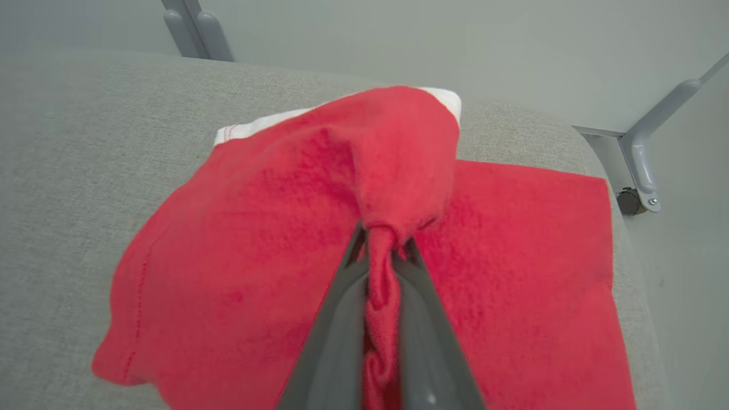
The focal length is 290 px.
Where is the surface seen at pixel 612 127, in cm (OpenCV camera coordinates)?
(57.8, -18.2, 66.1)

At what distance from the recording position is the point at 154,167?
22.7 cm

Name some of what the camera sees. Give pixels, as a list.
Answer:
- small caster (631, 202)

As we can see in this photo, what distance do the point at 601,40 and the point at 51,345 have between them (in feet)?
2.575

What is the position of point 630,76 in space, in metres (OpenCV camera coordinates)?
(0.522, -0.252, 0.547)

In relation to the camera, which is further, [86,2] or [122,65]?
[86,2]

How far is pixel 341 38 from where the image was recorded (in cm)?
55.6

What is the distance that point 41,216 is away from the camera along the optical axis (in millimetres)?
200

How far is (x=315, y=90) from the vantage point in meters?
0.291

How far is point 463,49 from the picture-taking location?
546 mm

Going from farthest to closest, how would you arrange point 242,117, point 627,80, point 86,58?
point 627,80
point 86,58
point 242,117

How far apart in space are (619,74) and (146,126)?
771 millimetres

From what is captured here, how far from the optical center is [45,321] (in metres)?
0.169

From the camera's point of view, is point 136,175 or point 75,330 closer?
point 75,330

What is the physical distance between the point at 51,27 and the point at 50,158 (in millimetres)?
646

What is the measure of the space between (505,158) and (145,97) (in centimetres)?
33.1

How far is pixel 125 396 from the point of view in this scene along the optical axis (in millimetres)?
156

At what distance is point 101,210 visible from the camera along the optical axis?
8.09 inches
